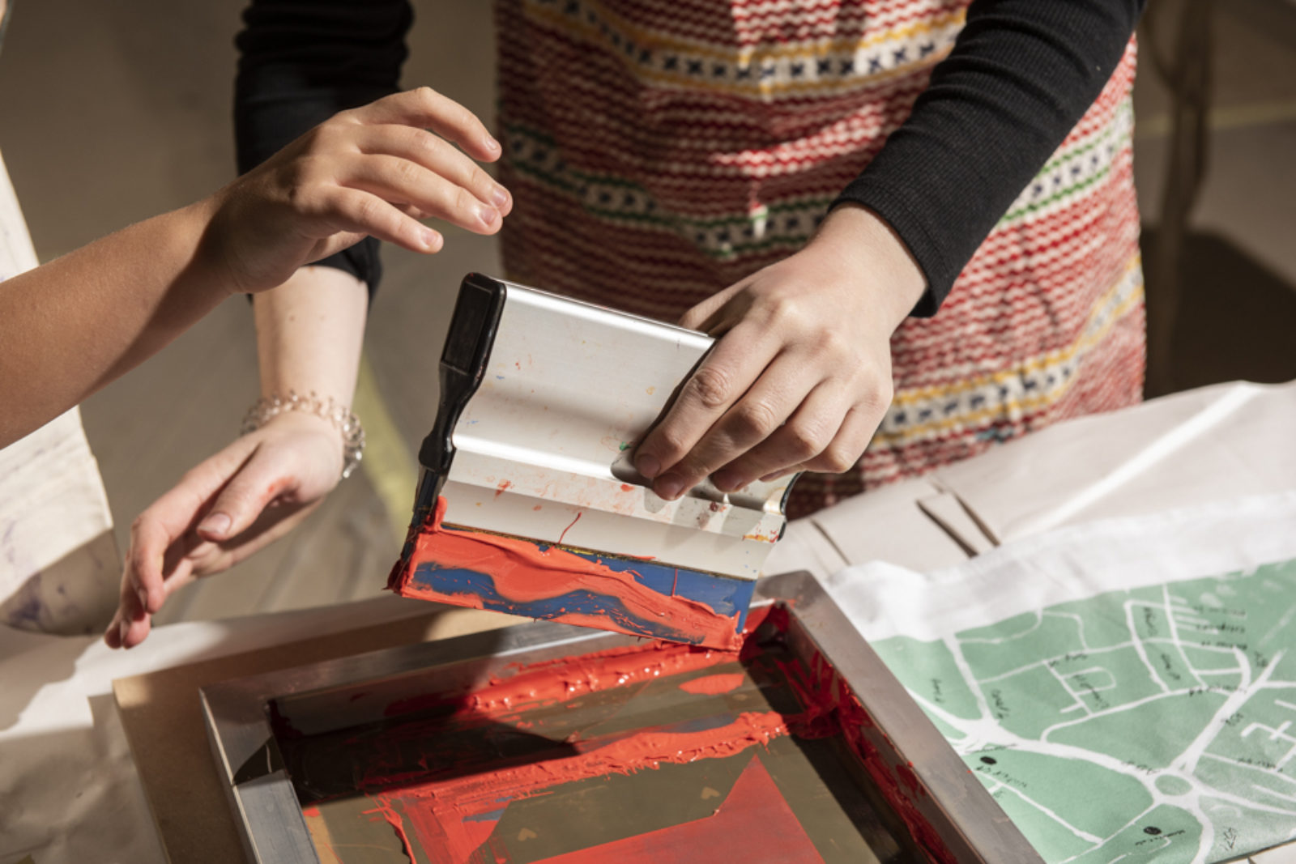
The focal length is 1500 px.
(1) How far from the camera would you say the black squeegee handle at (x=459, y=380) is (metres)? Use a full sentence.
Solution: From where the picture was taken, the black squeegee handle at (x=459, y=380) is about 0.642 metres away.
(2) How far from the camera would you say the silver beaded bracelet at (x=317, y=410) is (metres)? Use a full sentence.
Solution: From where the picture was taken, the silver beaded bracelet at (x=317, y=410) is about 0.895 metres away.
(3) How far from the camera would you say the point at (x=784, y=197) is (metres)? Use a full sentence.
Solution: From where the picture was taken, the point at (x=784, y=197) is about 0.952 metres away.
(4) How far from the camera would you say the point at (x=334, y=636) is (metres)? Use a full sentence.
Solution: From where the picture was taken, the point at (x=334, y=636) is about 0.837 metres away.
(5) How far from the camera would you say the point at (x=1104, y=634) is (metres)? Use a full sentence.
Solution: From where the picture was taken, the point at (x=1104, y=634) is about 0.819 metres away.
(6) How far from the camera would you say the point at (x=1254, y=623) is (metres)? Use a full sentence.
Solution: From where the picture was taken, the point at (x=1254, y=623) is about 0.824 metres away.
